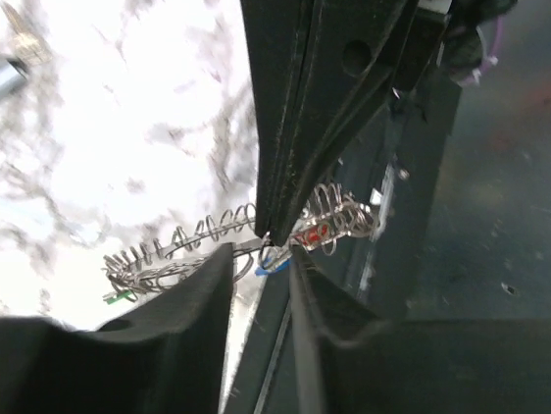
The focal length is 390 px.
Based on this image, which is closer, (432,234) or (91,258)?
(91,258)

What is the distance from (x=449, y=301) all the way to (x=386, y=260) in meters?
0.09

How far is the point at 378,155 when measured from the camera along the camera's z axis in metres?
0.42

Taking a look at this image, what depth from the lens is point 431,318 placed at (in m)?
0.42

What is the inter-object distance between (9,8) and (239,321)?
13.09 inches

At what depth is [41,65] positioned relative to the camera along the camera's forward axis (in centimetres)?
32.1

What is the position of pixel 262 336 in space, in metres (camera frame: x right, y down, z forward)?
(-0.012, 0.121, 0.361)

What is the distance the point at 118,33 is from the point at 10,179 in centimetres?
15.6

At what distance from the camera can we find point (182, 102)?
0.36m

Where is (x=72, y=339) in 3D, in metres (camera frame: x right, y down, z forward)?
(-0.021, 0.013, 0.039)

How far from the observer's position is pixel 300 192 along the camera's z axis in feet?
0.45

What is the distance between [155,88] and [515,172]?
1.430ft

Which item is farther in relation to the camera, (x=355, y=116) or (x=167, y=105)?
(x=167, y=105)

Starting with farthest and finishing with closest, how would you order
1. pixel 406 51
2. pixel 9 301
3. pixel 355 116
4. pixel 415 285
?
pixel 415 285 → pixel 9 301 → pixel 355 116 → pixel 406 51

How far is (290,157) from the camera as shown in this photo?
0.13 meters

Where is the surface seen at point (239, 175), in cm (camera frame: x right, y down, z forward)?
(-3.4, -3.0, 36.7)

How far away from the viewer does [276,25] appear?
0.10 metres

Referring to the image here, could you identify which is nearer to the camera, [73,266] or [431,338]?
[431,338]

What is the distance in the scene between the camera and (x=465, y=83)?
46.5 centimetres

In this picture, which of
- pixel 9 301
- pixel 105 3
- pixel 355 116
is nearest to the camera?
pixel 355 116

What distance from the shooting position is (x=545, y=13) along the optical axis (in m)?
0.52

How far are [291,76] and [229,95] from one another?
0.27m

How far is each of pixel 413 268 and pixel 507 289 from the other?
0.453 ft
